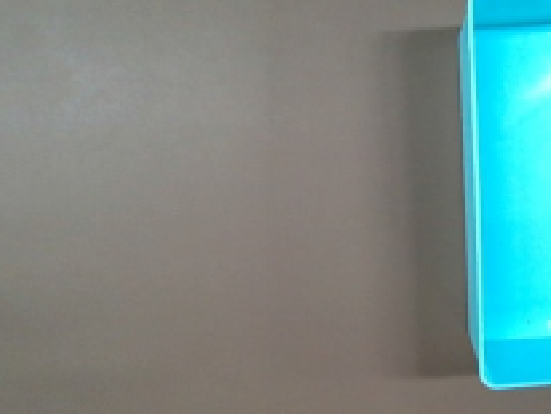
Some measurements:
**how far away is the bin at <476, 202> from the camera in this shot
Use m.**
0.497 m

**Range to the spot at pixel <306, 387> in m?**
0.595 m

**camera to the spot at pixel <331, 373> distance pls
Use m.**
0.591 m

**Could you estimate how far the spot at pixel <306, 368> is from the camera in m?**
0.594 m

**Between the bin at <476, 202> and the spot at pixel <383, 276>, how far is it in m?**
0.125 m

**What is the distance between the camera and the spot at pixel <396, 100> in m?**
0.561 m

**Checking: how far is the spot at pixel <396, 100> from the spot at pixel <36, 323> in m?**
0.421 m

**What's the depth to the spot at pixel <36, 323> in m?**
0.627 m

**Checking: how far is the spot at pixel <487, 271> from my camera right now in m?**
0.563 m

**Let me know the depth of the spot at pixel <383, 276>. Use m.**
0.576 m

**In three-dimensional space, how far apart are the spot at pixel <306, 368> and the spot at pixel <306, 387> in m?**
0.020 m

